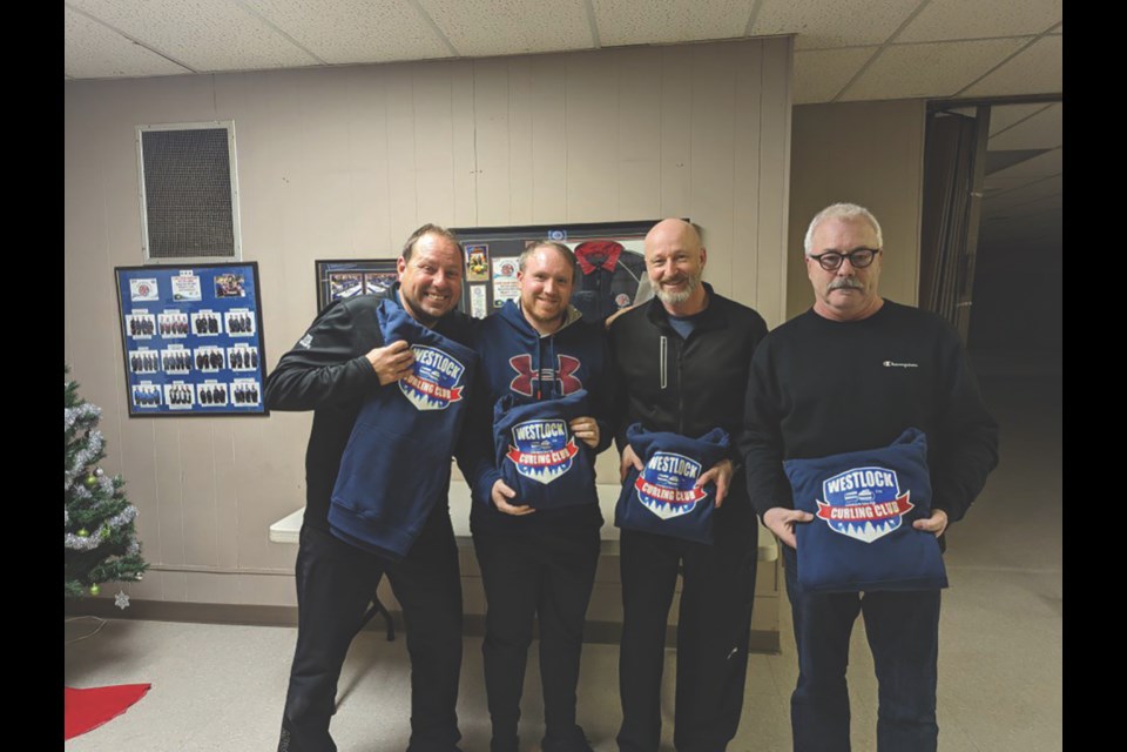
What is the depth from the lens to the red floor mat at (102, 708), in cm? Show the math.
Edges: (64, 693), (151, 687)
True size parallel to the image plane ≈ 36.3 cm
Size in the image = √((151 - 64)² + (693 - 687)²) = 87 px
Focal length ≈ 570 px
Distance from the camera = focal length × true size / size in the image = 570 × 36.3 / 87 = 237.8 cm
